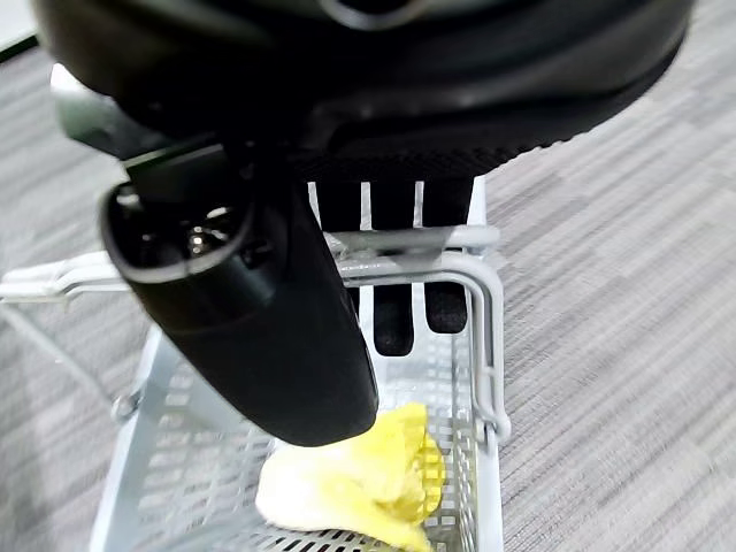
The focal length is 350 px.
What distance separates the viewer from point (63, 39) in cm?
4.4

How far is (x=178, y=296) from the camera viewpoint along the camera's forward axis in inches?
2.18

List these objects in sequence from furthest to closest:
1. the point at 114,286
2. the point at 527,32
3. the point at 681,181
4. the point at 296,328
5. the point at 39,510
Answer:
1. the point at 681,181
2. the point at 39,510
3. the point at 114,286
4. the point at 296,328
5. the point at 527,32

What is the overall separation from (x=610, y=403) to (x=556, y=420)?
0.300 ft

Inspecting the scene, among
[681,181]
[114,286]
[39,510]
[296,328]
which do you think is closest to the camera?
[296,328]

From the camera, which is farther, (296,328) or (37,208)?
(37,208)

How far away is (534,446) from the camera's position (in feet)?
1.76

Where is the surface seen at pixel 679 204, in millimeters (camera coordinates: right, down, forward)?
(631, -168, 699)

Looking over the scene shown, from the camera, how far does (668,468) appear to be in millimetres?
504

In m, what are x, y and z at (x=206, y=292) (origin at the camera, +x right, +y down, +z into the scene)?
(-0.026, 0.001, 0.055)

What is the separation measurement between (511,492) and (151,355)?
514 millimetres

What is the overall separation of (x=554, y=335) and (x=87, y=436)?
85.0cm

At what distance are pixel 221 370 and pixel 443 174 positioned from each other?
6.2 cm

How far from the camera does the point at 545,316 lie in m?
0.63

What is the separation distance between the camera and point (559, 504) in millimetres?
500

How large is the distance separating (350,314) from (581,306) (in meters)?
0.67

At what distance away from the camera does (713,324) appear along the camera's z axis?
1.925 feet

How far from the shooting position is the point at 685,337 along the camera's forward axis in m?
0.58

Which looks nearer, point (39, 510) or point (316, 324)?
point (316, 324)

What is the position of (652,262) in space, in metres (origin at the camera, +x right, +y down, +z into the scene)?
(0.535, -0.046, 0.650)

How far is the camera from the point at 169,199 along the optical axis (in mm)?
60

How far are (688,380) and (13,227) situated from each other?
1.50m
